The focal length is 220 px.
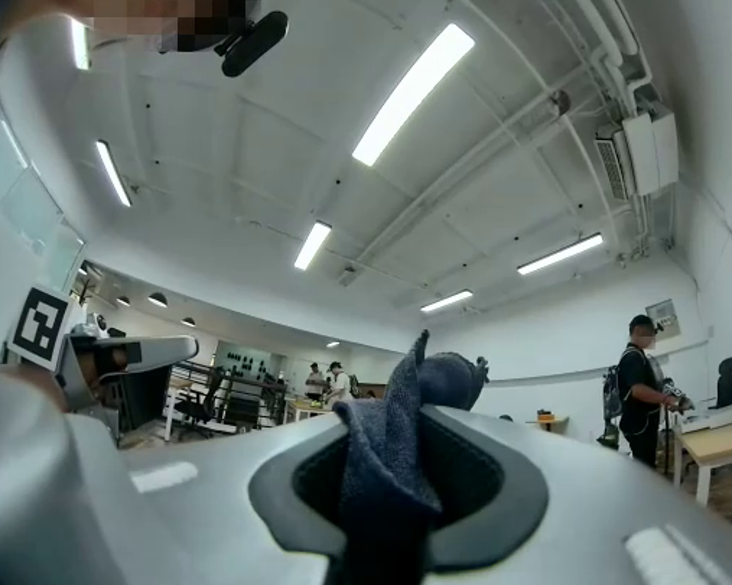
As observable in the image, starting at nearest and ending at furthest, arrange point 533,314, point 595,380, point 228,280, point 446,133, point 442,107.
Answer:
point 442,107, point 446,133, point 595,380, point 533,314, point 228,280

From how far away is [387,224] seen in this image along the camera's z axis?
330.0 cm

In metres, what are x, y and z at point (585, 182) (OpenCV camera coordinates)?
(2.570, -1.367, 1.663)

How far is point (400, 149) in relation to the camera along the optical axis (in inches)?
85.15

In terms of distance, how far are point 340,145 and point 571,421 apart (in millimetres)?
5267

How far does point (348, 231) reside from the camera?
3.613 meters

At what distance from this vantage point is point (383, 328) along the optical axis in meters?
5.185

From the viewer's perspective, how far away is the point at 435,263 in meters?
3.779

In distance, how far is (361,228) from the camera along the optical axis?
3.497 meters

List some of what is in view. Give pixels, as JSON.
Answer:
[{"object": "cloth", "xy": [391, 461]}]

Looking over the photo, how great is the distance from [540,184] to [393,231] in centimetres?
213.6

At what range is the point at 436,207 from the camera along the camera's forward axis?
102.15 inches

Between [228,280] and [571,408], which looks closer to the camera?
[571,408]

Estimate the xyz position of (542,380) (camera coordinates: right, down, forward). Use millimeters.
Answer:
(3093, 1594, 2948)

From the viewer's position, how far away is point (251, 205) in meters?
3.340

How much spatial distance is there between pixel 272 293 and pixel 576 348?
5.597 metres

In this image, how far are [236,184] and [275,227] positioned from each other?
97.6 centimetres
